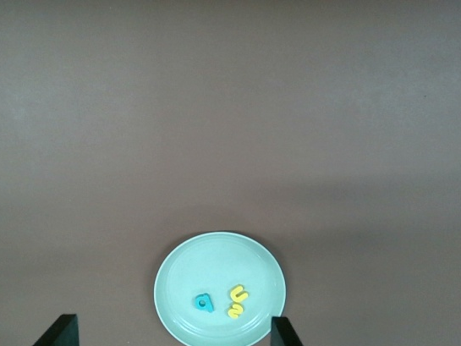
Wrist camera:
[request] remaining gripper advance to the blue plate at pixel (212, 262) in metres? Roughly is fine. Format: JSON
[reply] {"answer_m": 0.33}
[request] How far left/right must the TCP travel to sit in line with the blue plate in metres? Roughly is fine. Format: JSON Count right as positive.
[reply] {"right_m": 0.03}
